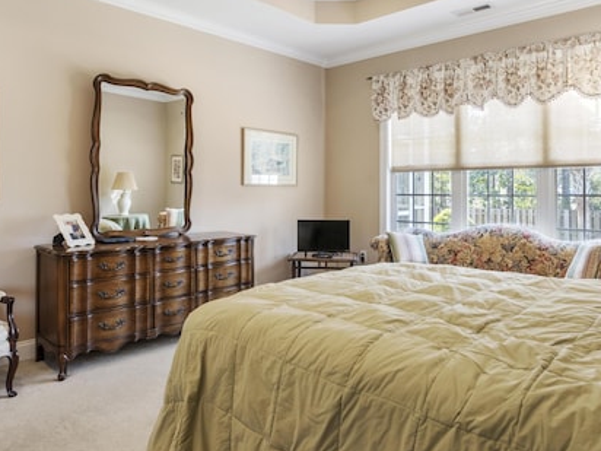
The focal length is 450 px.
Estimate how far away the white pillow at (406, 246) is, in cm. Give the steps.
Endpoints: (389, 248), (426, 248)
Physical size ≈ 34.9 cm
Size in pixels = 426 − 389 = 37 px
Distance = focal length × physical size / size in pixels = 450 × 34.9 / 37 = 424.5 cm
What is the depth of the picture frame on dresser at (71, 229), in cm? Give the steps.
Endpoints: (67, 213), (82, 248)
Physical size ≈ 28.1 cm
Size in pixels = √((82 − 67)² + (248 − 213)²) = 38 px
Distance = focal length × physical size / size in pixels = 450 × 28.1 / 38 = 332.8 cm
